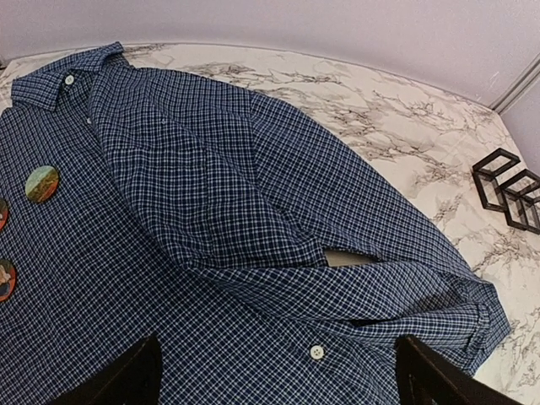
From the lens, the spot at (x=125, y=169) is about 23.3 cm away.
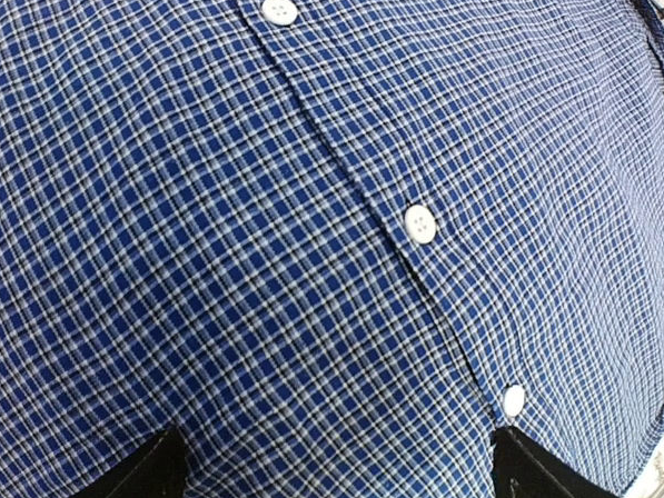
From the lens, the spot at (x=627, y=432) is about 15.4 cm away.
